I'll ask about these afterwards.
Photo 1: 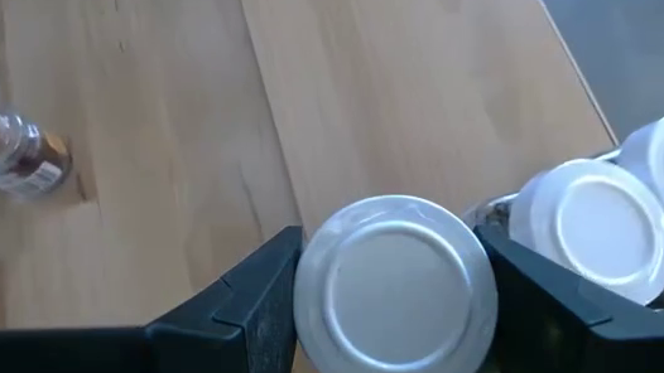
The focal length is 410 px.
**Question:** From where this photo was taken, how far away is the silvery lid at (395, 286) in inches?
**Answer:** 3.4

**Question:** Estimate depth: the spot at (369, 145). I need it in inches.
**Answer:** 9.2

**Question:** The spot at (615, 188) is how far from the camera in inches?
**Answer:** 4.6

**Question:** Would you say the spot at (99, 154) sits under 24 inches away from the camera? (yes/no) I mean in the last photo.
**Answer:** Yes.

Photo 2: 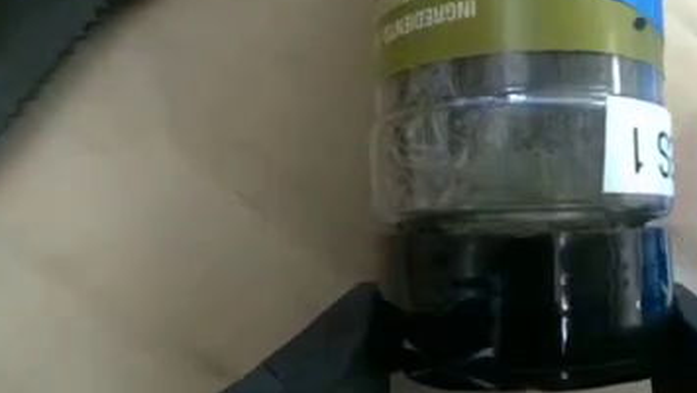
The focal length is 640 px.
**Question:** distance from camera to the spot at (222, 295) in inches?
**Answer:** 4.4

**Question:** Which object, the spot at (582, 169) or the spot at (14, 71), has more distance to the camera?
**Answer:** spot at (14, 71)

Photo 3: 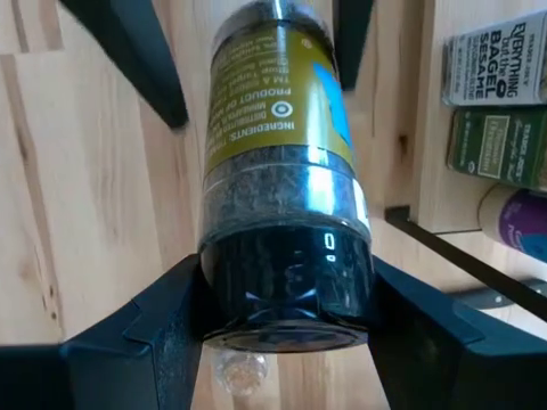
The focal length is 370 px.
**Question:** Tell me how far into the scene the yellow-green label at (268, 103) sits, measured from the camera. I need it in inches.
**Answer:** 3.9

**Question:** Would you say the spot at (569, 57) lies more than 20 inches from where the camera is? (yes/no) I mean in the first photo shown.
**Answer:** No.

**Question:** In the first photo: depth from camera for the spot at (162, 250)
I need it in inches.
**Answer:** 10.0

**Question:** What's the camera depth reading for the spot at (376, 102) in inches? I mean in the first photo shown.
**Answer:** 9.5

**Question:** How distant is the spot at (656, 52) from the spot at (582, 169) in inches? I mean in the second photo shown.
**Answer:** 1.0

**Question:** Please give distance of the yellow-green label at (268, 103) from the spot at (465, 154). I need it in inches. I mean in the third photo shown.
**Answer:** 7.6

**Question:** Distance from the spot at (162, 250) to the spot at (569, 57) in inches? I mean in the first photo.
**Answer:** 11.4

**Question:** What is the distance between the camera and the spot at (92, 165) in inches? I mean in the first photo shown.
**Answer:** 10.5

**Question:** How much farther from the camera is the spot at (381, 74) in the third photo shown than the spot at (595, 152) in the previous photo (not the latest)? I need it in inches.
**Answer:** 8.2

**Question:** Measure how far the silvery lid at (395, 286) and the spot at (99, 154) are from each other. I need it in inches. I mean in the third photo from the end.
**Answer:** 9.8

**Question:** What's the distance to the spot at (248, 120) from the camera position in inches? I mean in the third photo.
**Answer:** 3.8

